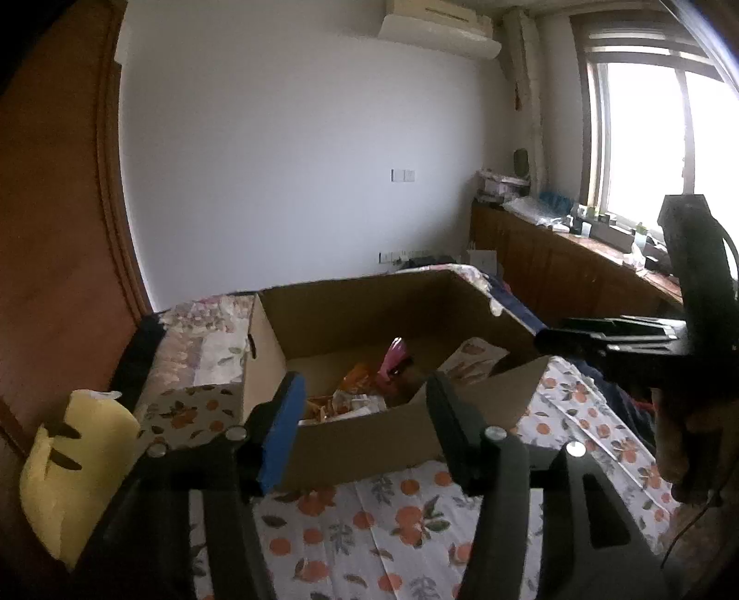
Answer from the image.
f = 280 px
[request] Okay, the box located at column 370, row 439 versus the spot at column 477, row 156: which one's closer to the camera?
[1] the spot at column 477, row 156
[2] the box located at column 370, row 439
[reply] [2] the box located at column 370, row 439
[request] The spot at column 320, row 150 vs the spot at column 338, row 531: is the first one nearer the camera?
[1] No
[2] Yes
[reply] [1] No
[request] How far into the scene is the spot at column 455, row 239, counting from the camera?
[1] 3449 mm
[2] 2179 mm
[reply] [2] 2179 mm
